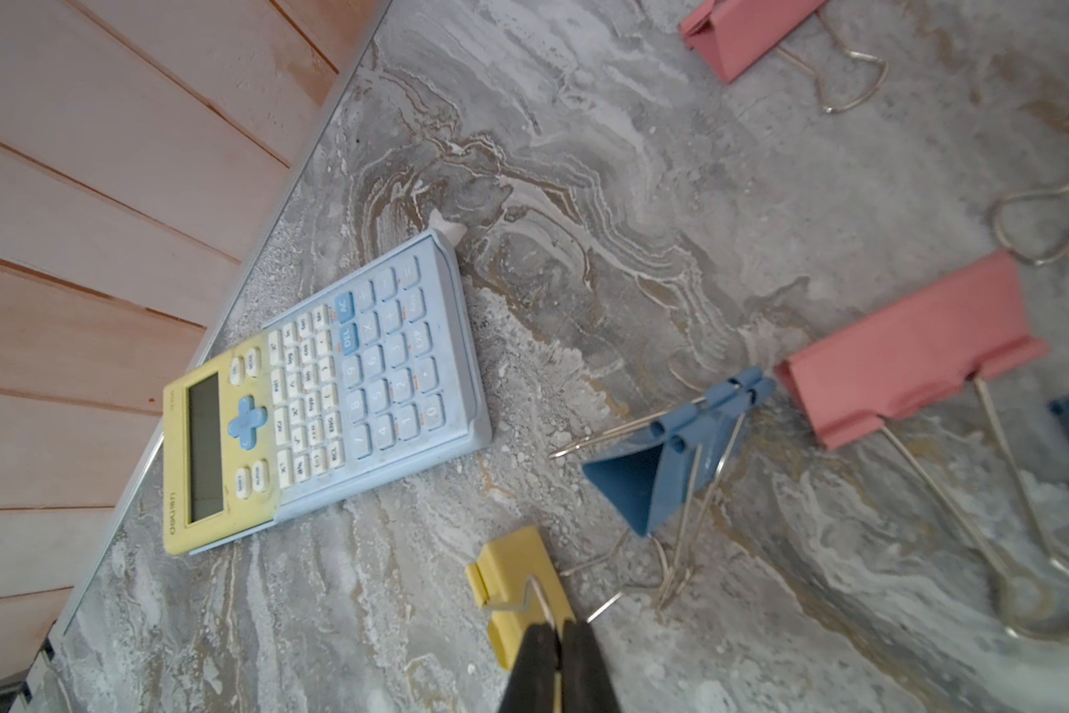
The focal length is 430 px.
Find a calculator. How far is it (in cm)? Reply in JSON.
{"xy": [340, 401], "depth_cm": 16.1}
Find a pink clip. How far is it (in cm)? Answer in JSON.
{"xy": [899, 361], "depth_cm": 10.2}
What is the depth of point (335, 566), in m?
0.17
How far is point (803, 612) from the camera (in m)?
0.11
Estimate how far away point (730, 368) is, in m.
0.13
